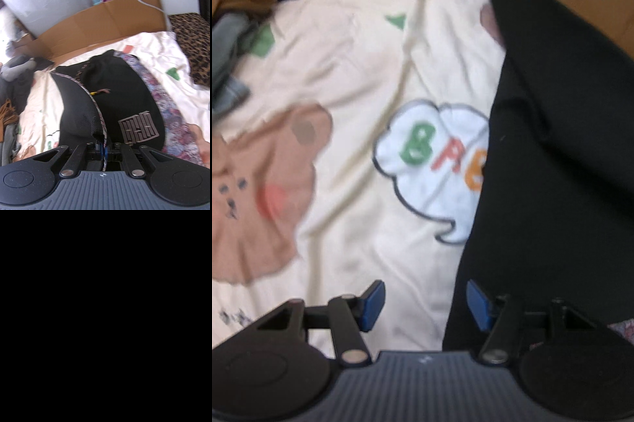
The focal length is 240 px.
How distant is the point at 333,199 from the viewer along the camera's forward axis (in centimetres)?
19.7

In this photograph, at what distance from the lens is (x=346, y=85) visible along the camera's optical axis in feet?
0.714

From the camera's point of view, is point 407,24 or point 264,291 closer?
point 264,291

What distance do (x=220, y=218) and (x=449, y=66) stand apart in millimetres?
294

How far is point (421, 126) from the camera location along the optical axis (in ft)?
0.738

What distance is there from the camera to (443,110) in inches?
9.21

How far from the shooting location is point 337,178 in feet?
0.657

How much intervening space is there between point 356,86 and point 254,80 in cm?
13.5

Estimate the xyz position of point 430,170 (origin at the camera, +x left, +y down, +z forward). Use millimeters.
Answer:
(-7, -36, 213)

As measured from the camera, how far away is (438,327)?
192mm

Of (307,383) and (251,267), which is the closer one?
(307,383)

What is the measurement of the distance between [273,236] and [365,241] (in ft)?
0.284

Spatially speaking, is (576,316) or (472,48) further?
(472,48)

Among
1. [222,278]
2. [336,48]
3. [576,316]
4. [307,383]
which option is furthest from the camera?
[336,48]

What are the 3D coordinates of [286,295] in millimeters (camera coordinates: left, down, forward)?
(122, 73, 181)

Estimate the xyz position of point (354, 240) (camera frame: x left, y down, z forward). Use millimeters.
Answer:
(58, 24, 196)

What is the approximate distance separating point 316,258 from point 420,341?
0.378 ft

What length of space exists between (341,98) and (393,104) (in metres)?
0.053

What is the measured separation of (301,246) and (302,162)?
0.076 metres

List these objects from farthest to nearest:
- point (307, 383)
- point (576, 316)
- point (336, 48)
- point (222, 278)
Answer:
point (336, 48) → point (222, 278) → point (576, 316) → point (307, 383)

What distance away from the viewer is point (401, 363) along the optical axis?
56 millimetres

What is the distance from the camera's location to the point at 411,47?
23.7cm

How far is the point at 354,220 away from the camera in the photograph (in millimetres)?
198
